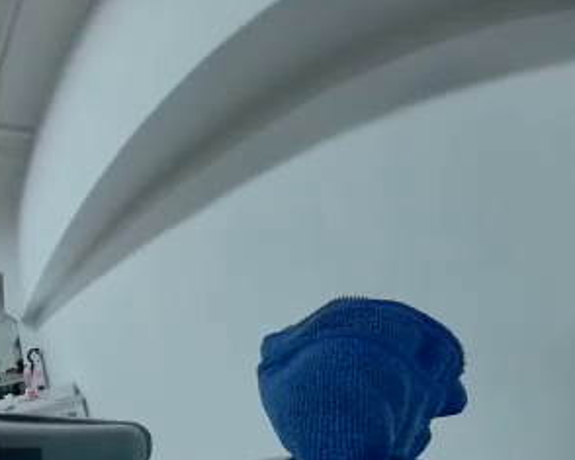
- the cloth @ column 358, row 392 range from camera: 8.3 centimetres
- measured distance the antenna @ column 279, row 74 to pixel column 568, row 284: can't see any antenna
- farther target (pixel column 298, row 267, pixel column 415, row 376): pixel column 298, row 267
